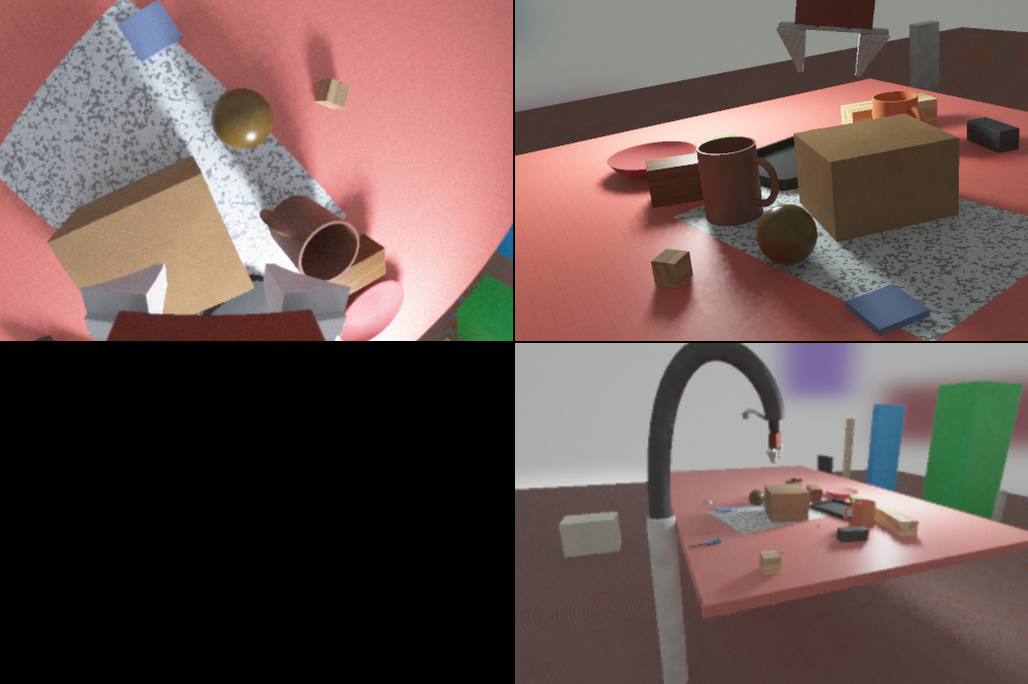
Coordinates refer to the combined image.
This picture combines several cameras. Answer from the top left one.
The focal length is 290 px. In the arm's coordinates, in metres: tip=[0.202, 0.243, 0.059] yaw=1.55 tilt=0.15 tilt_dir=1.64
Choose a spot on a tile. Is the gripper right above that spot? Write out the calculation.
Tile: at (150, 31)
Spot straight below the gripper: (198, 219)
Offset right in the image ~ -0.045 m
Offset up in the image ~ 0.186 m
Image right, in the arm's axes = (cos(yaw), sin(yaw)) = (cos(1.55), sin(1.55)) = (0.021, 1.000)
Image up, in the arm's axes = (-sin(yaw), cos(yaw)) = (-1.000, 0.021)
Move = offset right * image right + offset up * image up = -0.045 * (0.021, 1.000) + 0.186 * (-1.000, 0.021) = (-0.187, -0.041) m
Goal = tip + move = (0.202, 0.243) + (-0.187, -0.041) = (0.015, 0.202) m
Length of the move = sqrt((-0.187)**2 + (-0.041)**2) = 0.191 m
Lined up (within 0.02 m)? 0.191 >= 0.02, so no
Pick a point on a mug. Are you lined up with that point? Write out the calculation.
Mug: at (322, 248)
Spot straight below the gripper: (198, 219)
Offset right in the image ~ 0.164 m
Offset up in the image ~ -0.078 m
Image right, in the arm's axes = (cos(yaw), sin(yaw)) = (cos(1.55), sin(1.55)) = (0.021, 1.000)
Image up, in the arm's axes = (-sin(yaw), cos(yaw)) = (-1.000, 0.021)
Move = offset right * image right + offset up * image up = 0.164 * (0.021, 1.000) + (-0.078) * (-1.000, 0.021) = (0.081, 0.162) m
Goal = tip + move = (0.202, 0.243) + (0.081, 0.162) = (0.283, 0.405) m
Length of the move = sqrt(0.081**2 + 0.162**2) = 0.181 m
Lined up (within 0.02 m)? 0.181 >= 0.02, so no
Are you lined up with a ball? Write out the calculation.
Ball: at (242, 118)
Spot straight below the gripper: (198, 219)
Offset right in the image ~ 0.046 m
Offset up in the image ~ 0.086 m
Image right, in the arm's axes = (cos(yaw), sin(yaw)) = (cos(1.55), sin(1.55)) = (0.021, 1.000)
Image up, in the arm's axes = (-sin(yaw), cos(yaw)) = (-1.000, 0.021)
Move = offset right * image right + offset up * image up = 0.046 * (0.021, 1.000) + 0.086 * (-1.000, 0.021) = (-0.085, 0.048) m
Goal = tip + move = (0.202, 0.243) + (-0.085, 0.048) = (0.117, 0.291) m
Length of the move = sqrt((-0.085)**2 + 0.048**2) = 0.098 m
Lined up (within 0.02 m)? 0.098 >= 0.02, so no
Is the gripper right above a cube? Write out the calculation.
Cube: at (331, 94)
Spot straight below the gripper: (198, 219)
Offset right in the image ~ 0.167 m
Offset up in the image ~ 0.116 m
Image right, in the arm's axes = (cos(yaw), sin(yaw)) = (cos(1.55), sin(1.55)) = (0.021, 1.000)
Image up, in the arm's axes = (-sin(yaw), cos(yaw)) = (-1.000, 0.021)
Move = offset right * image right + offset up * image up = 0.167 * (0.021, 1.000) + 0.116 * (-1.000, 0.021) = (-0.112, 0.169) m
Goal = tip + move = (0.202, 0.243) + (-0.112, 0.169) = (0.090, 0.412) m
Length of the move = sqrt((-0.112)**2 + 0.169**2) = 0.203 m
Lined up (within 0.02 m)? 0.203 >= 0.02, so no
